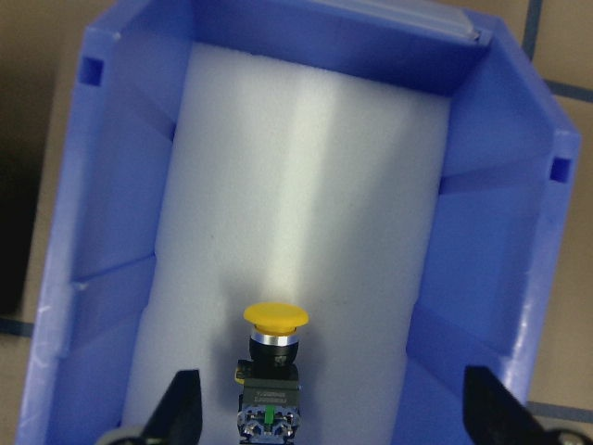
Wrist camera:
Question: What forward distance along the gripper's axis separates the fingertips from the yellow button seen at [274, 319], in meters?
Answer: Along the tool axis, the yellow button seen at [274, 319] sits beyond the tool tip by 0.114 m.

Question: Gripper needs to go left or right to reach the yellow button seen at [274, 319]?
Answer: The lateral correction needed for the yellow button seen at [274, 319] is to the left.

